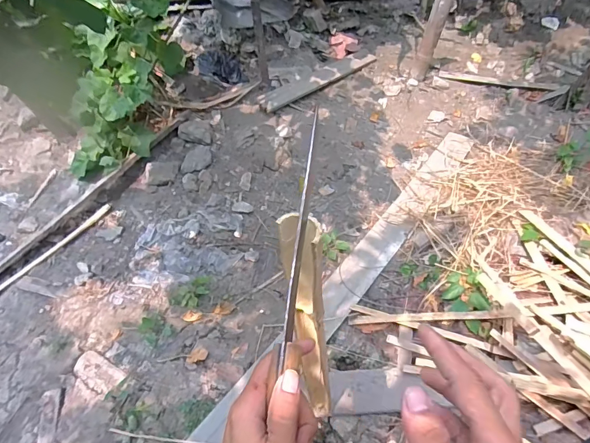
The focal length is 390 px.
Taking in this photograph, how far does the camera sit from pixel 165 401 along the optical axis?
0.907 meters

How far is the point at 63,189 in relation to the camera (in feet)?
4.661

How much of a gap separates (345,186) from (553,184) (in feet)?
2.212

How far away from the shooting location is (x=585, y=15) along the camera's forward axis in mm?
1625

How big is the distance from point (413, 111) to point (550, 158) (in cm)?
52.7

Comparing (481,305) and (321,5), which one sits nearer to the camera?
(481,305)

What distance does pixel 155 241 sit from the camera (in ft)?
4.164

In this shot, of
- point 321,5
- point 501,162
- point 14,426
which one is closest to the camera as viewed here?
point 14,426

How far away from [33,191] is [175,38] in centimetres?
80.5

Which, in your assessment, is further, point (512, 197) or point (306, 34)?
point (306, 34)

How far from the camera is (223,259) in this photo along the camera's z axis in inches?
46.66

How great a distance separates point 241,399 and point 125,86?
1.201m

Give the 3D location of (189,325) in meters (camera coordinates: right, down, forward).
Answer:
(-0.271, 0.271, 1.049)

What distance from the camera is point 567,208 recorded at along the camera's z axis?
115.9 cm

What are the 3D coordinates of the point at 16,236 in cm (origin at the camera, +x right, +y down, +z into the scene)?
(-85.4, 4.6, 128.5)

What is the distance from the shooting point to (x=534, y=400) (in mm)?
776

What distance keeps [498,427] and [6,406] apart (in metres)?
1.097

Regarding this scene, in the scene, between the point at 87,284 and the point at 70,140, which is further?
the point at 70,140

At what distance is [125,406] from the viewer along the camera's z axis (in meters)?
0.901

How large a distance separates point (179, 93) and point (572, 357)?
1.544m

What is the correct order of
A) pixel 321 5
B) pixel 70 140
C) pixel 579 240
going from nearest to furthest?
pixel 579 240 → pixel 70 140 → pixel 321 5

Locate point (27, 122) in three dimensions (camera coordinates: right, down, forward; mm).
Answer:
(-995, -369, 1553)

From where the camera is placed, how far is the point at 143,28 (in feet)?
4.255
